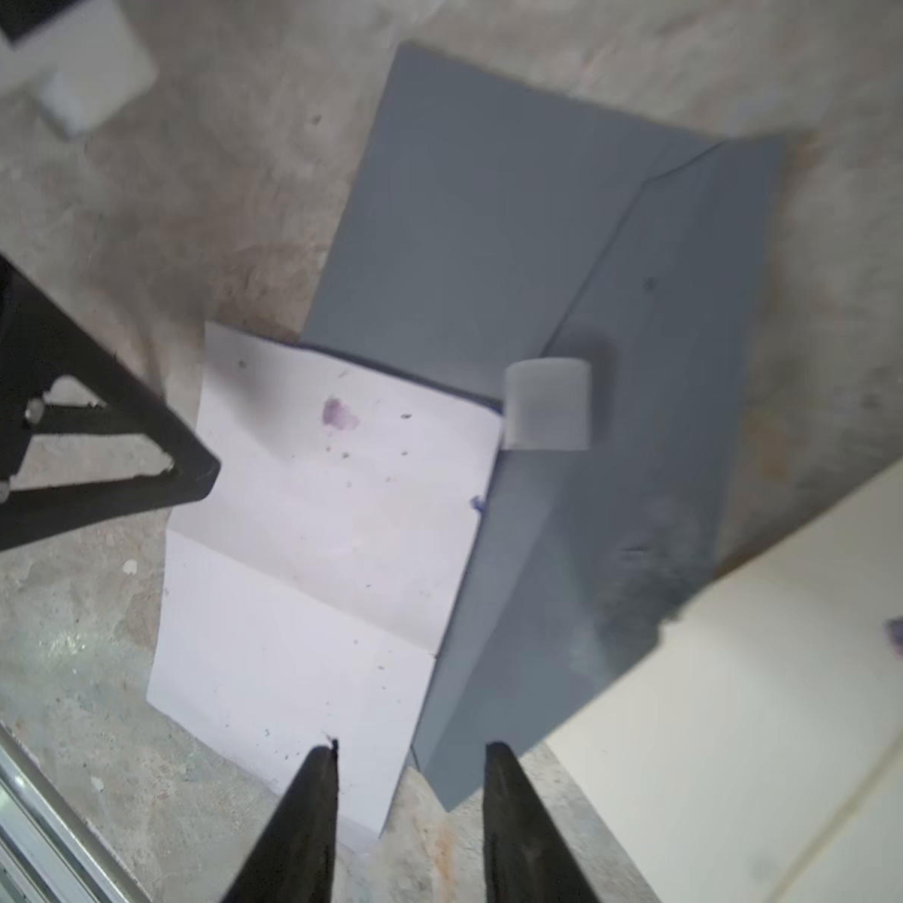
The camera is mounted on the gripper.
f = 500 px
<question>How much does the wrist need to advance for the fingertips to be even with the cream sheet seen at column 874, row 664? Answer in a sentence.</question>
<answer>In the gripper's forward direction, the gap from the tips to the cream sheet seen at column 874, row 664 measures 0.045 meters.</answer>
<question>Give the horizontal offset in the image from the fingertips to the cream sheet seen at column 874, row 664. Answer in a sentence.</question>
<answer>The TCP must translate sideways to align with the cream sheet seen at column 874, row 664, by 0.139 meters to the right.</answer>
<question>What advance is still needed to bring the fingertips level with the small translucent cap seen at column 547, row 403? Answer in a sentence.</question>
<answer>Moving straight along its axis, the tool tip reaches the level of the small translucent cap seen at column 547, row 403 after 0.100 meters.</answer>
<question>I'm the arm. In my wrist camera, how far is the small translucent cap seen at column 547, row 403 above or below where I'm pointing? Answer in a sentence.</question>
<answer>In the wrist view, the vertical jog that puts the tool tip in line with the small translucent cap seen at column 547, row 403 is 0.034 meters up.</answer>
